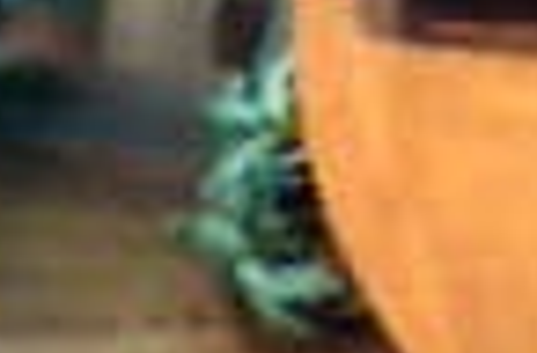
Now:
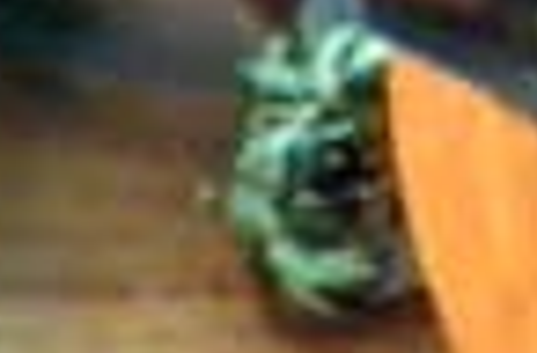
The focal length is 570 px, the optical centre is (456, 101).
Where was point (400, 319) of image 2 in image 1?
[383, 336]
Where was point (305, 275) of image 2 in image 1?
[274, 292]
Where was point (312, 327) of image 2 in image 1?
[290, 348]
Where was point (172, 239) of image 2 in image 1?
[153, 278]
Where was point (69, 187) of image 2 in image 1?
[53, 240]
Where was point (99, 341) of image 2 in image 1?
out of view
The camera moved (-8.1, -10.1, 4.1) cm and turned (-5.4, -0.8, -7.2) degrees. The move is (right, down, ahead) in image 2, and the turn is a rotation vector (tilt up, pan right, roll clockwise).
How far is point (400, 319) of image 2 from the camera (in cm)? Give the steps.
Same point in image 1: (383, 336)
Lens distortion: too large to triangulate
Depth ≈ 122.7 cm
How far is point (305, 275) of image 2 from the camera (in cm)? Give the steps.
Same point in image 1: (274, 292)
Lens distortion: too large to triangulate
Depth ≈ 98.5 cm
